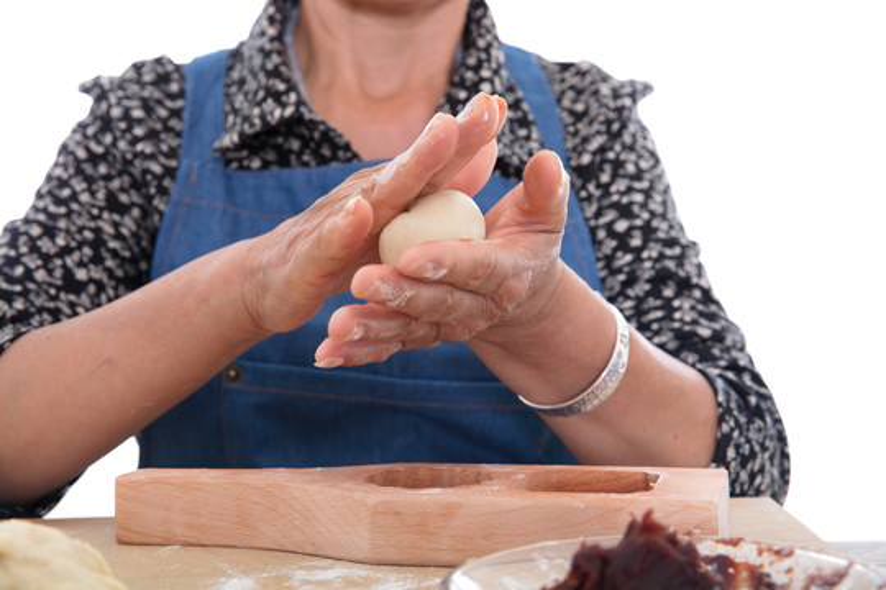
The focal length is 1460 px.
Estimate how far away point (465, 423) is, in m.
0.953
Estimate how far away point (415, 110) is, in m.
1.046
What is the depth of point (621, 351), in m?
0.849
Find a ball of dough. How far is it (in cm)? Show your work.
Position in the image: (432, 223)
Edges: (379, 241), (478, 207)
Size in the image = sqrt((478 - 379)**2 + (241 - 207)**2) = 105 px
Real size ~ 5.2 cm
Distance from the camera = focal length * real size / size in the image = 1460 * 5.2 / 105 = 72.3 cm
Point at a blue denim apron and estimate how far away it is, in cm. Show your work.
Position in the image: (284, 369)
Edges: (176, 189), (573, 461)
Size in the image = sqrt((573 - 176)**2 + (461 - 189)**2) = 481 px
Real size ~ 31.7 cm
Distance from the camera = focal length * real size / size in the image = 1460 * 31.7 / 481 = 96.2 cm
